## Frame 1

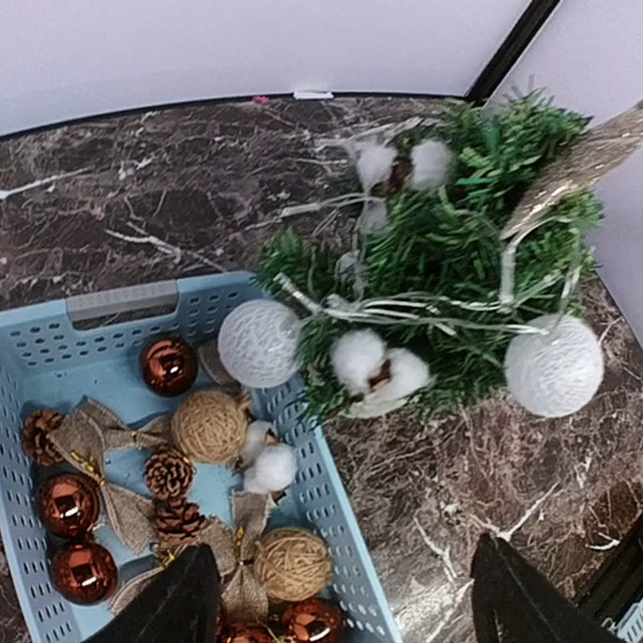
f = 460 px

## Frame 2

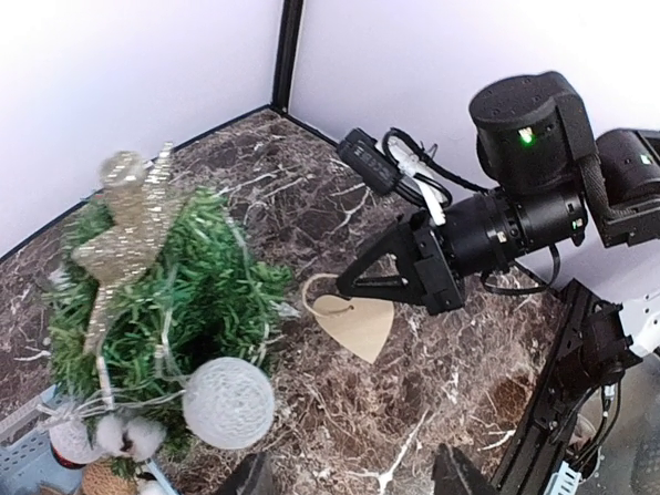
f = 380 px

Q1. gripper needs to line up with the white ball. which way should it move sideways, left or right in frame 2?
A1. left

